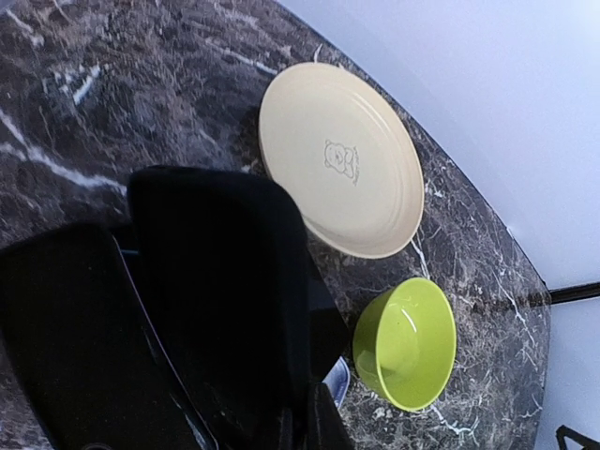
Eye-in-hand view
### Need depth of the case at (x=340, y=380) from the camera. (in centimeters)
23.6 centimeters.

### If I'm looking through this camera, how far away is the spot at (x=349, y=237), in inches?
11.1 inches.

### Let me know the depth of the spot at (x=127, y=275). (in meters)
0.165 meters.

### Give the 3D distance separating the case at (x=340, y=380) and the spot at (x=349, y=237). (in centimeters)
12.2 centimeters.

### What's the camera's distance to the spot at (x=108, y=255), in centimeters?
16.4 centimeters.

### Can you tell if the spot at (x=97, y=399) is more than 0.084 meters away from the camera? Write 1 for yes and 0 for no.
1

